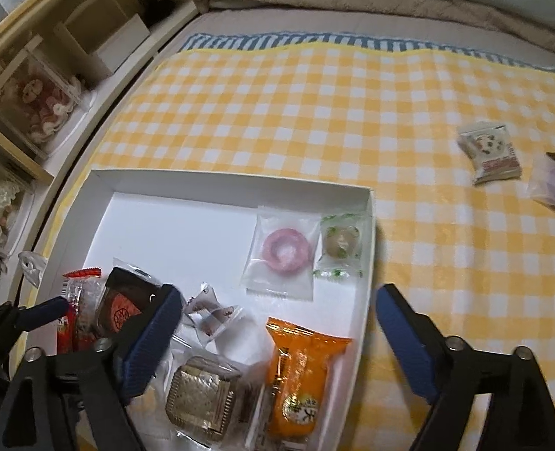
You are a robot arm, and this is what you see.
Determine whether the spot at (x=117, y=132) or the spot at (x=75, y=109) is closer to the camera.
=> The spot at (x=117, y=132).
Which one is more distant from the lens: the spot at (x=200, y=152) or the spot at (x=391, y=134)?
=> The spot at (x=200, y=152).
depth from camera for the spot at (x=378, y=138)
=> 10 in.
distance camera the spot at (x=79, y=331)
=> 8 in.
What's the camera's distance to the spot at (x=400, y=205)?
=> 9 in.
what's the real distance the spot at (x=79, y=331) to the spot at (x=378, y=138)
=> 15 in.
